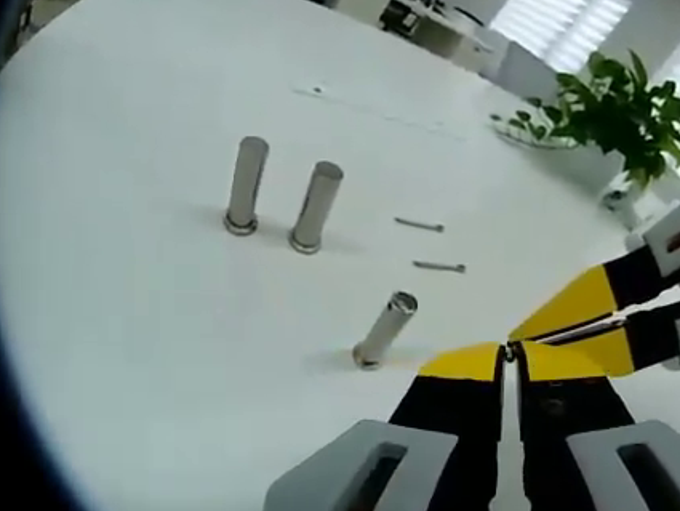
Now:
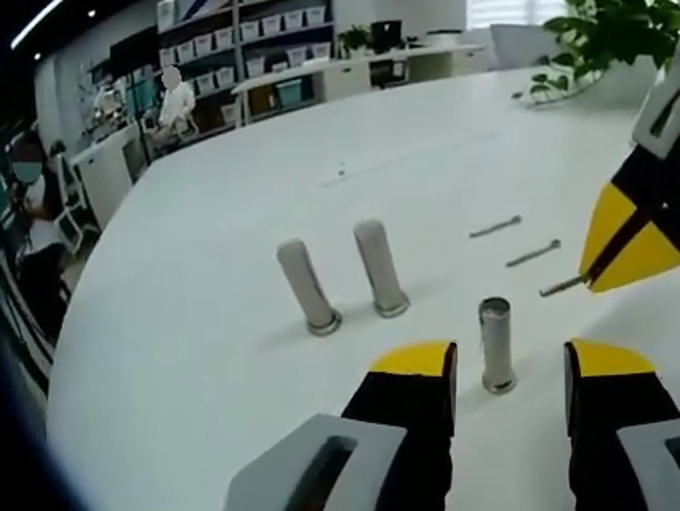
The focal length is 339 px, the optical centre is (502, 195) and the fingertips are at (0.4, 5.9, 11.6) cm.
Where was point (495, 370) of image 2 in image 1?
[371, 348]
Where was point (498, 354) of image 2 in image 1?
[384, 338]
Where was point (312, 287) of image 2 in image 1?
[252, 188]
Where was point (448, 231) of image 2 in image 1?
[380, 204]
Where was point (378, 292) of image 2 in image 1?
[301, 223]
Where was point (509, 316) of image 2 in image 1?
[411, 314]
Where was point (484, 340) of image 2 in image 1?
[378, 320]
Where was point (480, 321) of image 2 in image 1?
[388, 305]
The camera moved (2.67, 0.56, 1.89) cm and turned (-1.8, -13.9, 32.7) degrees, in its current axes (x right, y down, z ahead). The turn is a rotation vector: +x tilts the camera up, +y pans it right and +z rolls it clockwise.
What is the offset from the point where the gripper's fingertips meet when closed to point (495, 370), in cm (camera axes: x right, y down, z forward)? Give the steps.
Match in image 1: (371, 348)
Lens distortion: significant, but it mostly cancels in the depth
Without the rotation = (371, 348) rotated by (1.8, 13.9, -32.7) degrees = (550, 353)
Parallax in x = 550 − 495 = 55 px
Pixels from centre = 550 − 502 = 48 px
Depth = (focal length × move right − pixels from centre × move ahead) ÷ parallax = (339 × 2.67 − 48 × 1.89) ÷ 55 = (905.13 − 90.72) ÷ 55 = 814.41 ÷ 55 = 14.8 cm
Right of the camera ≈ -0.4 cm
Down from the camera ≈ 8.5 cm
Offset = (right, down, depth) − fingertips = (-0.4, 8.5, 14.8) − (0.4, 5.9, 11.6) = (-0.8, 2.6, 3.2) cm
If I closed now, would that point be between the fingertips? no
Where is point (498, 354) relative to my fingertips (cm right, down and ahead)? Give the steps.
Match in image 1: (384, 338)
Lens distortion: significant, but it mostly cancels in the depth
Without the rotation = (384, 338) rotated by (1.8, 13.9, -32.7) degrees = (555, 340)
Parallax in x = 555 − 498 = 57 px
Pixels from centre = 555 − 502 = 53 px
Depth = (focal length × move right − pixels from centre × move ahead) ÷ parallax = (339 × 2.67 − 53 × 1.89) ÷ 57 = (905.13 − 100.17) ÷ 57 = 804.96 ÷ 57 = 14.1 cm
Right of the camera ≈ -0.2 cm
Down from the camera ≈ 7.2 cm
Offset = (right, down, depth) − fingertips = (-0.2, 7.2, 14.1) − (0.4, 5.9, 11.6) = (-0.6, 1.3, 2.5) cm
If I closed now, would that point be between the fingertips? no
